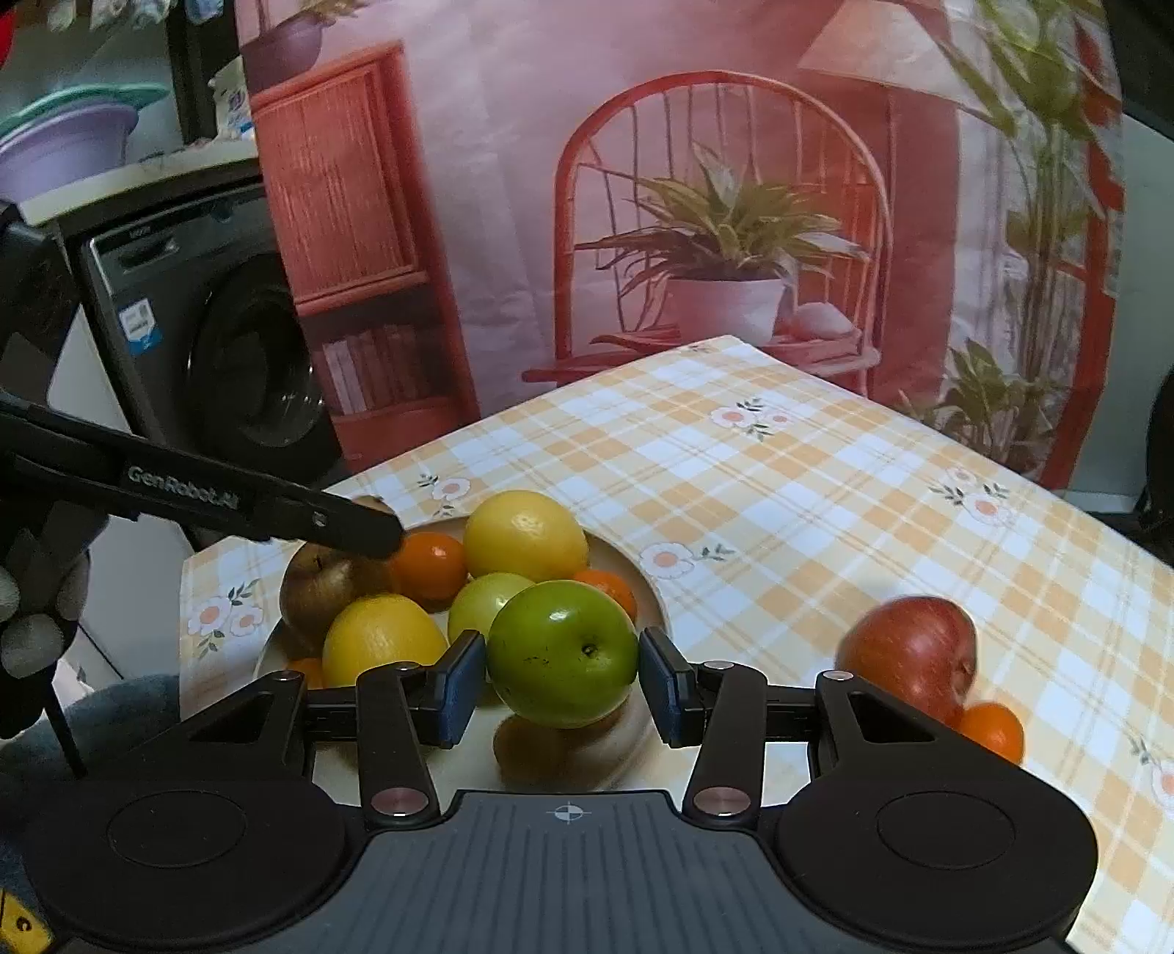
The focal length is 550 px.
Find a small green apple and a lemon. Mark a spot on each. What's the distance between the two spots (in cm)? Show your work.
Small green apple: at (483, 597), depth ≈ 22.0 cm
Lemon: at (519, 531), depth ≈ 25.2 cm
Offset across the image ≈ 2.9 cm
Depth offset = 25.2 − 22.0 = 3.2 cm
Distance = √(offset across the image² + depth offset²) = √(2.9² + 3.2²) = 4.3 cm
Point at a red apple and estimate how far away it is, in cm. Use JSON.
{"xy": [915, 647], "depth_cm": 16.2}
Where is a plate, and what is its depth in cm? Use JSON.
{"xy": [596, 763], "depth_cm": 18.7}
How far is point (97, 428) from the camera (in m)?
0.100
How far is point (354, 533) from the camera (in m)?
0.186
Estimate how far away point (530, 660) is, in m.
0.130
